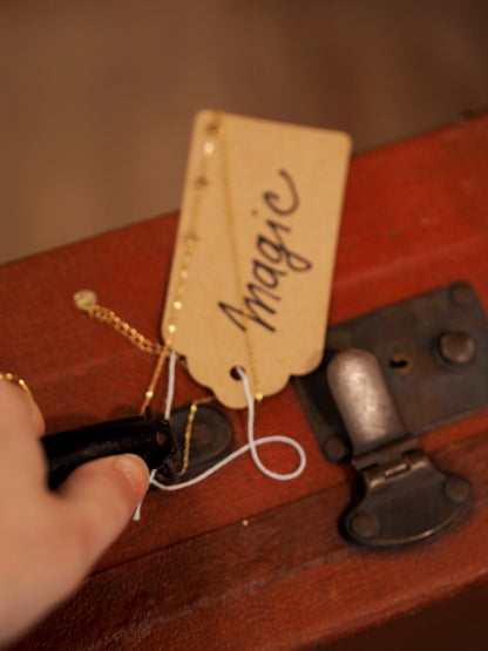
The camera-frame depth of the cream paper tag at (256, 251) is 32 cm.
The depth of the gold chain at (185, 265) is 32 cm.
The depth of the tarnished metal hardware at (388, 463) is 30 cm.
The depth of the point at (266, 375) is 31 cm.
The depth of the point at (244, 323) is 31 cm.
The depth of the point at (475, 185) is 34 cm.
